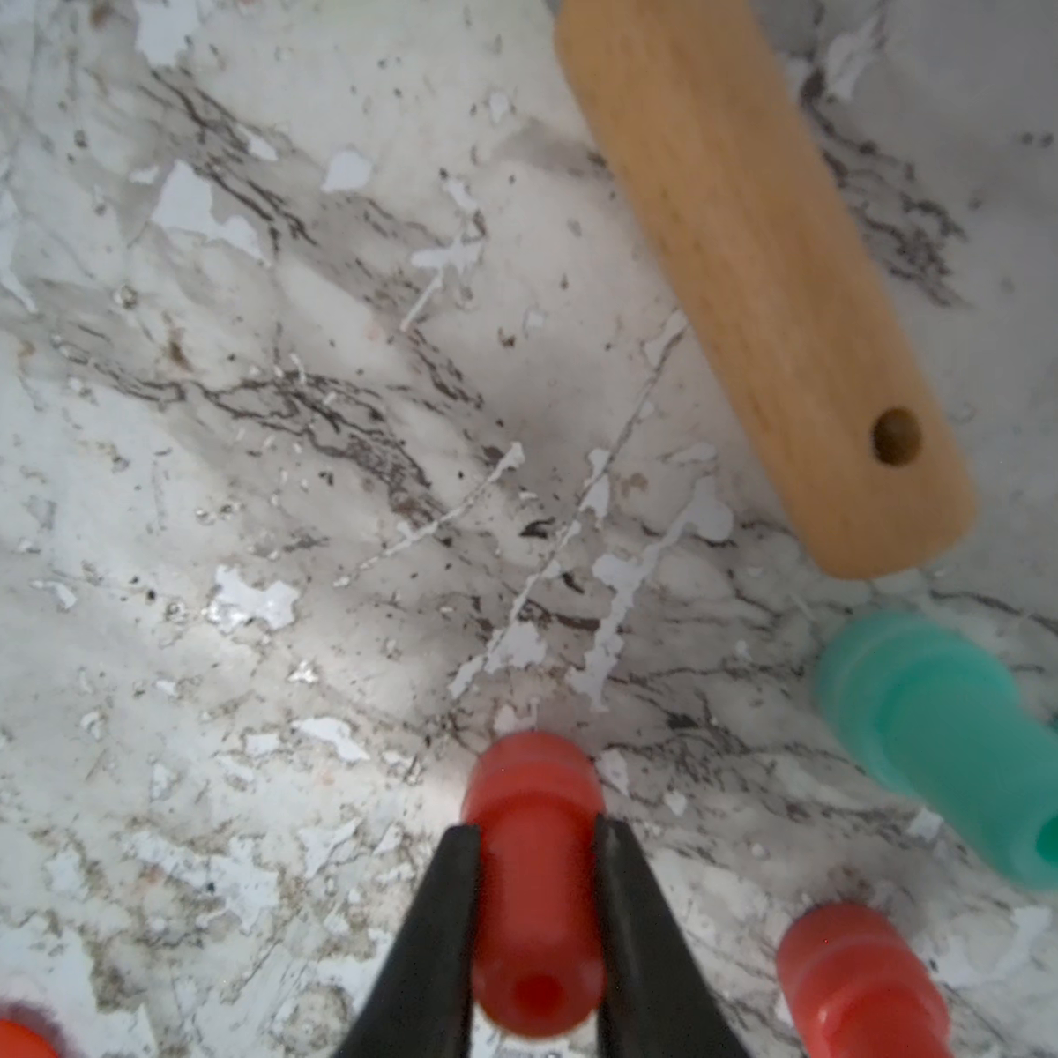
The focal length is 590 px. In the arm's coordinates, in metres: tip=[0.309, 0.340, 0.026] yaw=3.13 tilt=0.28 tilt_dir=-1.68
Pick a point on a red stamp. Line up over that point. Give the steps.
Red stamp: at (531, 926)
Where the gripper would land: (524, 863)
Gap right in the picture ≈ 0.001 m
Gap up in the picture ≈ 0.007 m (measured parallel to the ground, though from here the point appears below the landing spot)
Picture right, in the arm's axes = (cos(yaw), sin(yaw)) = (cos(3.13), sin(3.13)) = (-1.000, 0.012)
Picture up, in the arm's axes = (-sin(yaw), cos(yaw)) = (-0.012, -1.000)
Move = gap right × picture right + gap up × picture up = 0.001 × (-1.000, 0.012) + 0.007 × (-0.012, -1.000) = (-0.001, -0.007) m
Goal = tip + move = (0.309, 0.340) + (-0.001, -0.007) = (0.308, 0.333) m
Length of the move = √((-0.001)² + (-0.007)²) = 0.007 m
Lined up to begin with (within 0.02 m)? 0.007 < 0.02, so yes
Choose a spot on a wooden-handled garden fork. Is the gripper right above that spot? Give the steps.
Wooden-handled garden fork: at (771, 274)
Where the gripper would land: (524, 863)
Gap right in the picture ≈ 0.029 m
Gap up in the picture ≈ 0.082 m
Picture right, in the arm's axes = (cos(yaw), sin(yaw)) = (cos(3.13), sin(3.13)) = (-1.000, 0.012)
Picture up, in the arm's axes = (-sin(yaw), cos(yaw)) = (-0.012, -1.000)
Move = gap right × picture right + gap up × picture up = 0.029 × (-1.000, 0.012) + 0.082 × (-0.012, -1.000) = (-0.030, -0.082) m
Goal = tip + move = (0.309, 0.340) + (-0.030, -0.082) = (0.279, 0.258) m
Length of the move = √((-0.030)² + (-0.082)²) = 0.087 m
Lined up (within 0.02 m)? 0.087 ≥ 0.02, so no
